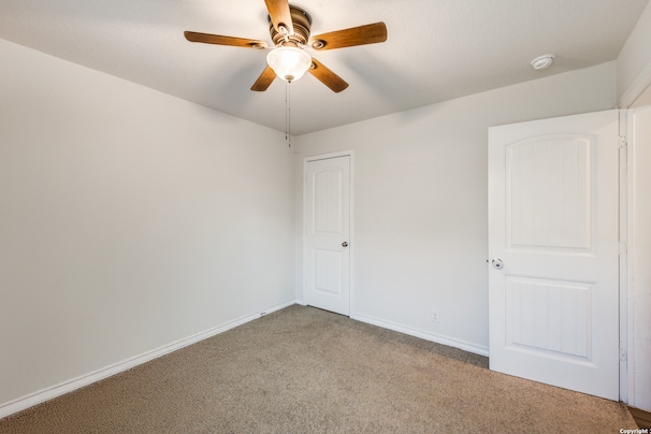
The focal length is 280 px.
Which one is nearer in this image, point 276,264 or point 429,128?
point 429,128

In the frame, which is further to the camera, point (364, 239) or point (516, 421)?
point (364, 239)

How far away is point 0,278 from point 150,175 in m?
1.17

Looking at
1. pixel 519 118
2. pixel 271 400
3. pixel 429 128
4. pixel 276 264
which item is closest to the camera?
pixel 271 400

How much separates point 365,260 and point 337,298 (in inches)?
26.2

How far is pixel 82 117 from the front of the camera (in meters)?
2.08

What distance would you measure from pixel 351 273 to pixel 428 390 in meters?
1.54

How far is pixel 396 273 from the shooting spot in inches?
122

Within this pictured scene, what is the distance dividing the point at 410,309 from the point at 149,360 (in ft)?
8.35

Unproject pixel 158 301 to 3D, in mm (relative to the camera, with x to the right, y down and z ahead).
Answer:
(-1540, 776, 2543)

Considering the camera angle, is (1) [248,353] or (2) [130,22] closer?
(2) [130,22]

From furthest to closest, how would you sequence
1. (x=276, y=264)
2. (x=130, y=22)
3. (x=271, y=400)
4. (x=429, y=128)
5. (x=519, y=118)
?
(x=276, y=264)
(x=429, y=128)
(x=519, y=118)
(x=271, y=400)
(x=130, y=22)

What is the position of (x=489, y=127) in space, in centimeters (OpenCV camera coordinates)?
(143, -78, 243)

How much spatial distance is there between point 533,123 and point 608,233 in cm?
94

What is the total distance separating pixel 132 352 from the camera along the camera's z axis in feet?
7.79

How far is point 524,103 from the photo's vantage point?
237 centimetres

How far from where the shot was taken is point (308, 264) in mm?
3884

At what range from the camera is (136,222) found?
239 cm

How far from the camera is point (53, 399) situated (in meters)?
1.95

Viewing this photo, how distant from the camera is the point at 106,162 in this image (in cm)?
220

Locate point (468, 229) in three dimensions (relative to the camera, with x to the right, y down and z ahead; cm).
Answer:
(136, 12, 265)

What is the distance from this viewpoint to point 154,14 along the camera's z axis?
1535 millimetres

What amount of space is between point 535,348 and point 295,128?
3287 mm
